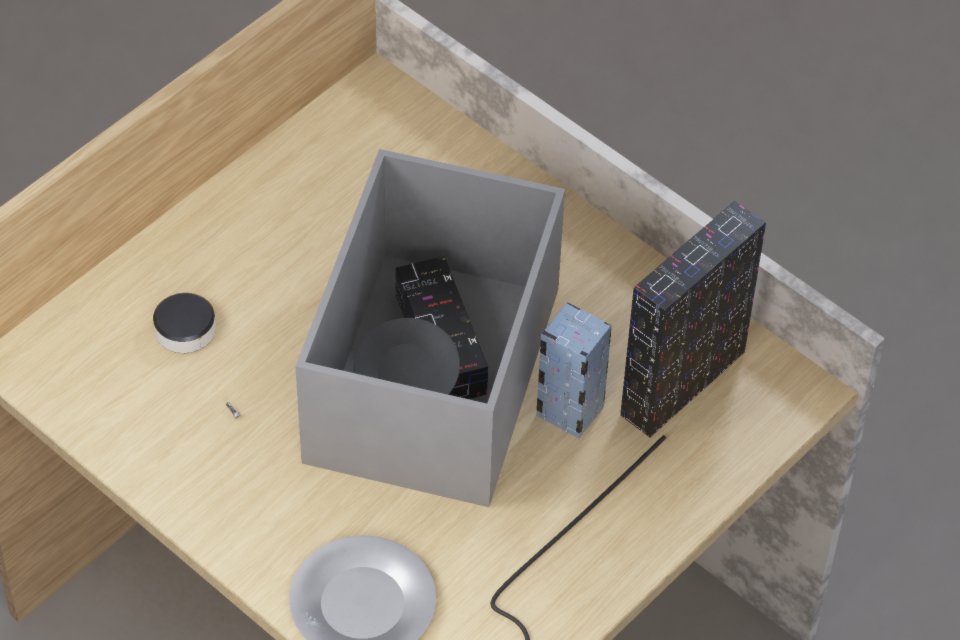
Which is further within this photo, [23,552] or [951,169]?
[951,169]

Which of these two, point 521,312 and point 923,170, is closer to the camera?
point 521,312

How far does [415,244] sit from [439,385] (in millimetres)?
271

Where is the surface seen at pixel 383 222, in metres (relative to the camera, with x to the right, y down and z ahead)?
(-0.134, -0.136, 3.685)

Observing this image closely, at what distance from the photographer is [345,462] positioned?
3513 mm

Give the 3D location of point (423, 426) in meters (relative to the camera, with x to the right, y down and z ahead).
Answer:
(-0.072, 0.137, 3.398)

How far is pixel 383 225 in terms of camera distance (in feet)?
12.107

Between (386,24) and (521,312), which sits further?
(386,24)

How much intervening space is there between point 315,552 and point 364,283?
0.412m

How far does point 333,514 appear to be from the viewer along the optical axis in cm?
349.6

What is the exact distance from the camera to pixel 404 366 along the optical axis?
3555 millimetres

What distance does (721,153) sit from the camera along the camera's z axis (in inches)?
188.15

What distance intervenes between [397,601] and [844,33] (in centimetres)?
196.0

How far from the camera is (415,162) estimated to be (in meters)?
3.579

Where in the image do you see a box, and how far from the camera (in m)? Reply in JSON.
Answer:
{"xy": [691, 318], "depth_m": 3.438}

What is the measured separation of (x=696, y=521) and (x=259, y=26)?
93.1 centimetres

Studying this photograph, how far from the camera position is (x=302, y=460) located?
3537mm

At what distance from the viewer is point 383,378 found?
354.8 cm
